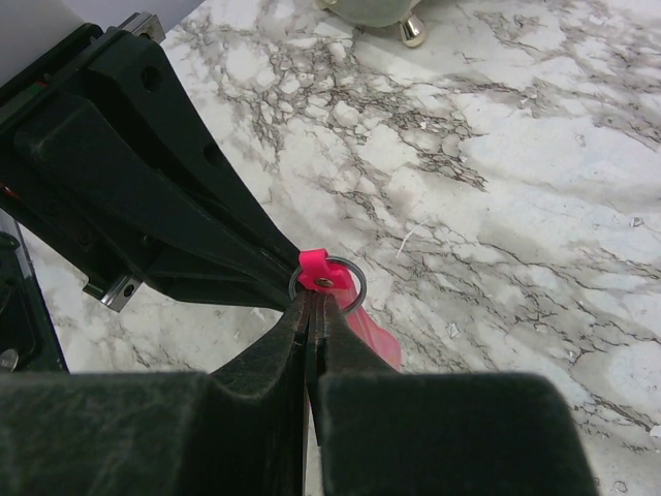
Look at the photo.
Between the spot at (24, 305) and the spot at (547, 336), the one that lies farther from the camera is the spot at (24, 305).
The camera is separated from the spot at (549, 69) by 35.4 cm.
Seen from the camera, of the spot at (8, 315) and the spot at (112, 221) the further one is the spot at (8, 315).
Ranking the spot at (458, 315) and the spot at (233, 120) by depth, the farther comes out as the spot at (233, 120).
